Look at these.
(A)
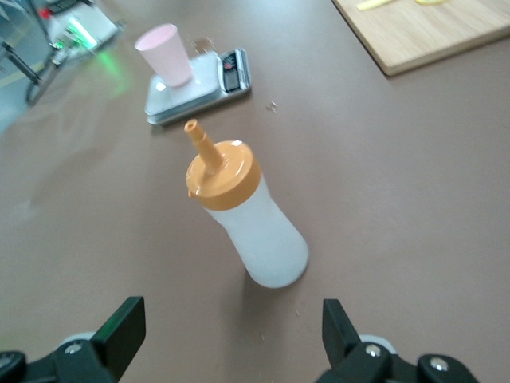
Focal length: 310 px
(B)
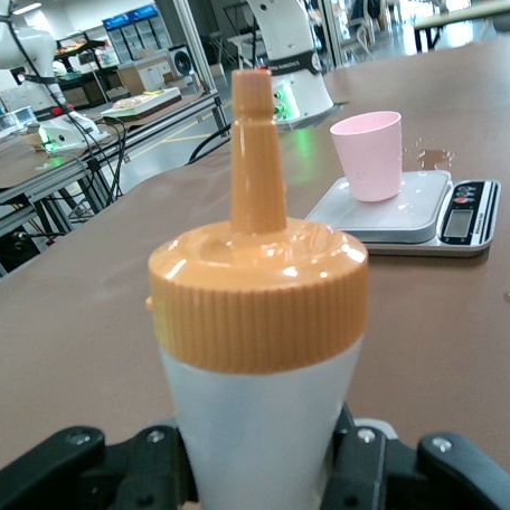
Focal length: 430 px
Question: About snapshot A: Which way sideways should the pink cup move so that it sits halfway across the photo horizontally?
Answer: right

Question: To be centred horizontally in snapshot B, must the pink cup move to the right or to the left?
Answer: left

